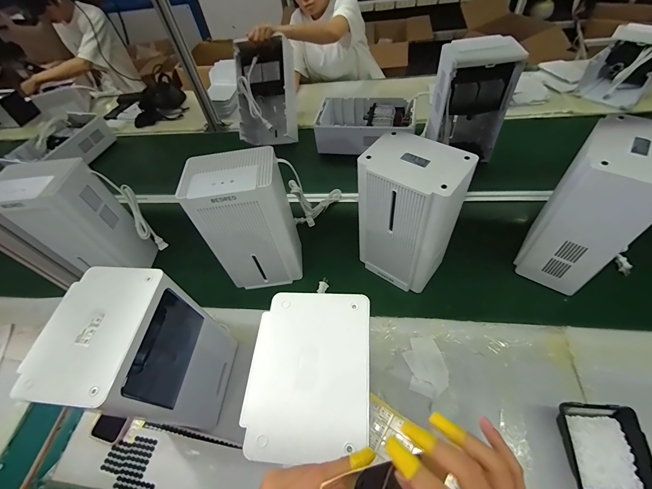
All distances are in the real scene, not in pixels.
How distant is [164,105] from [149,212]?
29.60 inches

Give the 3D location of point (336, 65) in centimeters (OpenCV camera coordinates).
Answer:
(5.2, -86.6, 146.5)

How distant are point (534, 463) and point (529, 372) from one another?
0.165 meters

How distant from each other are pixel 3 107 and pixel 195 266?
1643mm

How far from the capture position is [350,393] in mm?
344

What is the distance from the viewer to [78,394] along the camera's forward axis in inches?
14.78

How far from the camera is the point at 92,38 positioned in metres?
1.555

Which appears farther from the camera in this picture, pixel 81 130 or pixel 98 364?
pixel 81 130

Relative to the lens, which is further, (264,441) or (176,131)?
(176,131)

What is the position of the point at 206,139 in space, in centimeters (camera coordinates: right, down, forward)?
(-55.7, -48.8, 141.2)

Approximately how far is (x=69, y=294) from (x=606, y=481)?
91.9 centimetres

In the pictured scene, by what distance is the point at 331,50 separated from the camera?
1.406 meters

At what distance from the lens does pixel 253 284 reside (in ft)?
2.718

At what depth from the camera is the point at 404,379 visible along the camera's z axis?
0.666 metres

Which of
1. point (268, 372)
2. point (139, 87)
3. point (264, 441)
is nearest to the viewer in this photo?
point (264, 441)

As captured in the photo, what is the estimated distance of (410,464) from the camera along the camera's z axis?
0.214m

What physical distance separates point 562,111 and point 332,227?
1000mm

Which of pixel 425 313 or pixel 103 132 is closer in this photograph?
pixel 425 313

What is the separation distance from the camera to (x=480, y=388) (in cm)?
65.1

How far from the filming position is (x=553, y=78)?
126.3 centimetres

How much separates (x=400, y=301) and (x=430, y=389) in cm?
22.7

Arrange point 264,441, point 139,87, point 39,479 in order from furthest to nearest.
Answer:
point 139,87 → point 39,479 → point 264,441

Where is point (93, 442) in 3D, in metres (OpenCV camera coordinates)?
(-0.497, 0.424, 0.649)
